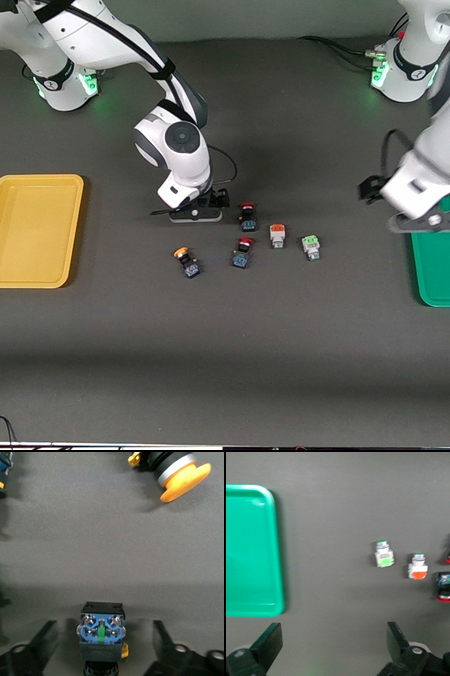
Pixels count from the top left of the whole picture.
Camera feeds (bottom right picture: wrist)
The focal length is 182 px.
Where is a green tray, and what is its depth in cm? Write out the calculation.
Position in the image: (238, 550)
Edges: (240, 485), (240, 616)
Apparent size = 616 − 485 = 131 px
Physical size ≈ 33.9 cm
Distance = focal length × physical size ÷ apparent size = 182 × 33.9 ÷ 131 = 47.1 cm
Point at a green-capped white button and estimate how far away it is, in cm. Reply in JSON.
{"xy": [383, 555], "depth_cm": 43.4}
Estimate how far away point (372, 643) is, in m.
0.54
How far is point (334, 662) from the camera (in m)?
0.56
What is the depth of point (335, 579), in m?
0.48
